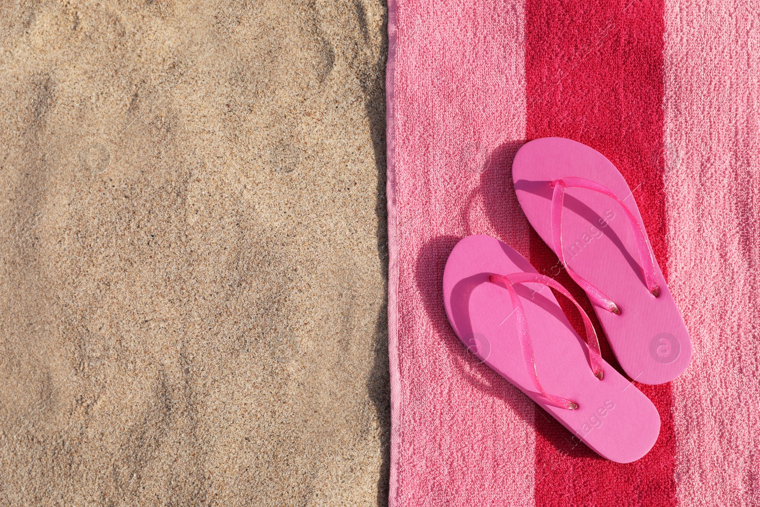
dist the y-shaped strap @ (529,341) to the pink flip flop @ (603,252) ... 11 cm
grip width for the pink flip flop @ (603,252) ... 9 cm
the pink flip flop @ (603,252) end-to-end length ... 25 cm
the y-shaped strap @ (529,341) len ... 13 cm
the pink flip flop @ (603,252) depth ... 54 cm
